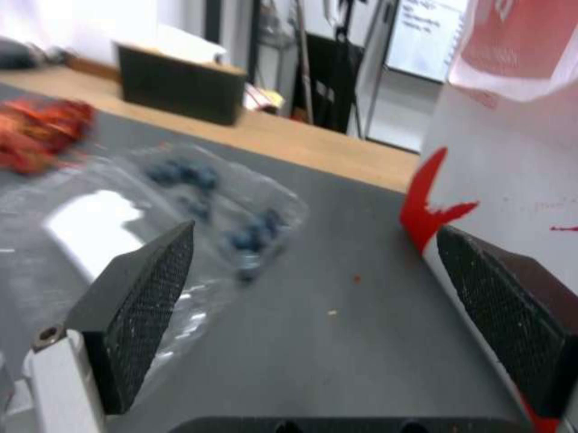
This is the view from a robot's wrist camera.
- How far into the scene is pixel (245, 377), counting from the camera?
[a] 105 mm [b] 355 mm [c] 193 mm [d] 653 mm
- c
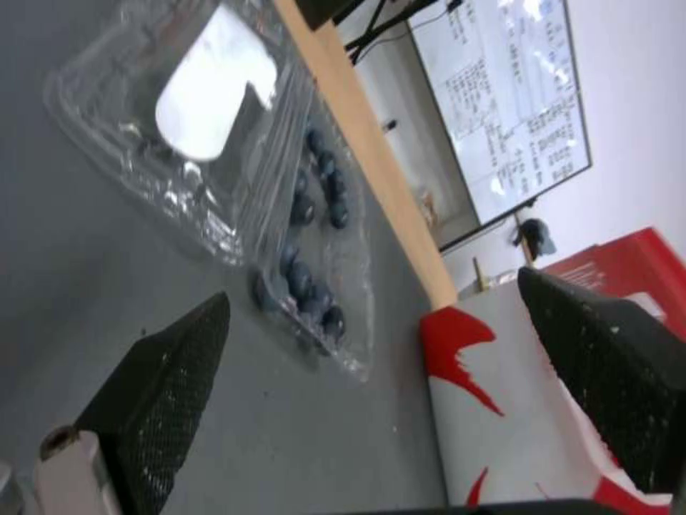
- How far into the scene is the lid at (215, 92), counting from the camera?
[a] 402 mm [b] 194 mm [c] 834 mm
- b
